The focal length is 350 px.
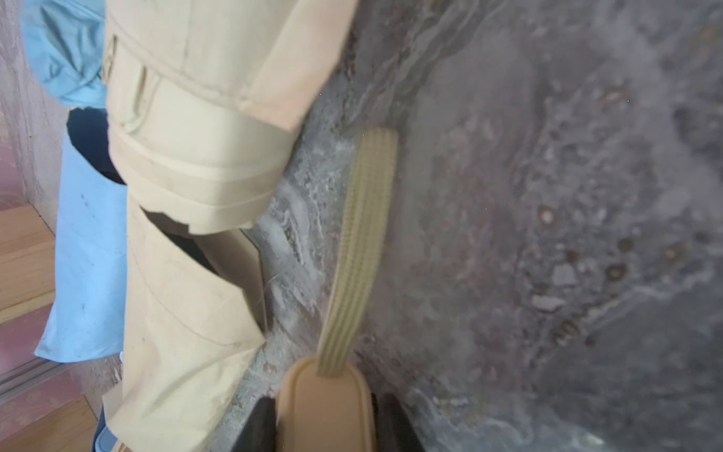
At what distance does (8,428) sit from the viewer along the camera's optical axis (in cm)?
63.4

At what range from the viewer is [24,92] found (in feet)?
1.02

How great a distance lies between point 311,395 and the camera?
0.308ft

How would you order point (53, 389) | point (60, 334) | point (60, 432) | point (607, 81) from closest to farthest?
1. point (607, 81)
2. point (60, 334)
3. point (60, 432)
4. point (53, 389)

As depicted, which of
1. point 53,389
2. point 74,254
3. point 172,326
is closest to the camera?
point 172,326

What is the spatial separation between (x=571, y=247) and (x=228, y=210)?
80mm

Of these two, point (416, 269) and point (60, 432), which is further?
point (60, 432)

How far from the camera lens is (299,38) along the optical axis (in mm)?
65

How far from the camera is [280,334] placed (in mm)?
151

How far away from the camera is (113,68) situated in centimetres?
8.4

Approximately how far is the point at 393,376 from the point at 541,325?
0.05 meters

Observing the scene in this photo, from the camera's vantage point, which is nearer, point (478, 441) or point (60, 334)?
point (478, 441)

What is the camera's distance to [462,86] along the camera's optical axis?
79 millimetres

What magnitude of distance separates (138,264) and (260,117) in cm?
11.3

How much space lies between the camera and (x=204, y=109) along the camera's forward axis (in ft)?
0.24

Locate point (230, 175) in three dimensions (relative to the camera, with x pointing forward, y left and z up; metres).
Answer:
(0.085, 0.033, 0.012)

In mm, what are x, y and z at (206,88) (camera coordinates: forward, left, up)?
(69, 32, 27)

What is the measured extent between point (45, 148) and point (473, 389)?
42.6cm

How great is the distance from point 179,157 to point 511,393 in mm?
99

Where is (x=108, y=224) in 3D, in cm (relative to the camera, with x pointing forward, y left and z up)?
(15.9, 12.4, 0.1)

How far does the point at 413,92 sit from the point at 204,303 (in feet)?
0.34

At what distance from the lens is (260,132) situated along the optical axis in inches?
3.22

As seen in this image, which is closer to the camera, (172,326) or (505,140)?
(505,140)
